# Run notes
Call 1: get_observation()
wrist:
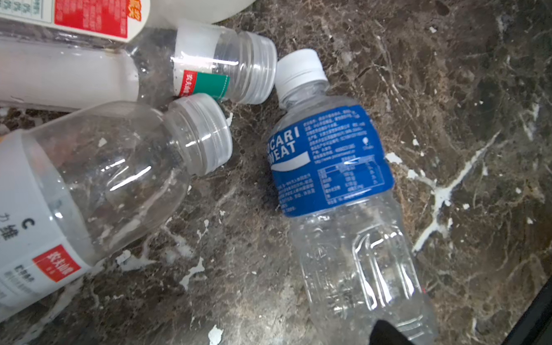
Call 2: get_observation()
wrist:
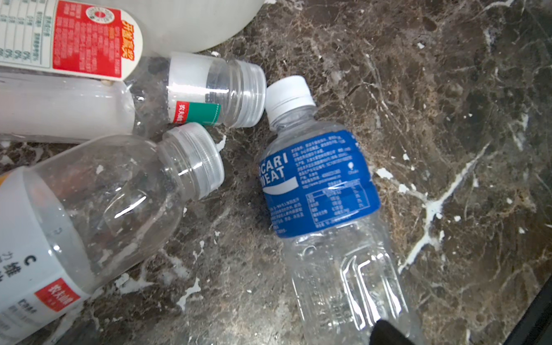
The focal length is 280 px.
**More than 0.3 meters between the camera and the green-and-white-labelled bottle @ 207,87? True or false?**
False

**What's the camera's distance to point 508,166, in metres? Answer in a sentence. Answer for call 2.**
The depth is 0.308 meters.

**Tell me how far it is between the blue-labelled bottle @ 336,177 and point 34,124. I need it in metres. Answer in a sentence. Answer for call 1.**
I'd say 0.175 meters.

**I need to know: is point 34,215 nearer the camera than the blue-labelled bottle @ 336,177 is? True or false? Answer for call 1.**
True

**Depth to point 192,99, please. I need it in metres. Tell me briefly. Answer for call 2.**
Looks like 0.157 meters.

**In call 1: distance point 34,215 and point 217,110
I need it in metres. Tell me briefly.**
About 0.089 meters.

